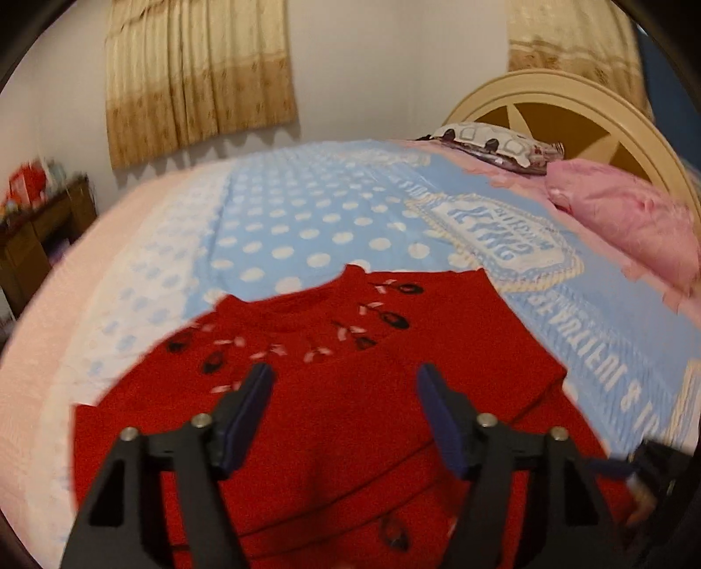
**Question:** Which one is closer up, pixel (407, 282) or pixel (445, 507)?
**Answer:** Pixel (445, 507).

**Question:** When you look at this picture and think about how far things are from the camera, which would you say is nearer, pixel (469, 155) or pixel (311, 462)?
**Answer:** Pixel (311, 462).

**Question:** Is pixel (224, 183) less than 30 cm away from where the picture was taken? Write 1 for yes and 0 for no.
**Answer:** 0

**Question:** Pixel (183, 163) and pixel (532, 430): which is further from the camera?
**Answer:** Pixel (183, 163).

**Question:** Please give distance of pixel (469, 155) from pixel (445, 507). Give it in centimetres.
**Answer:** Roughly 110.0 cm.

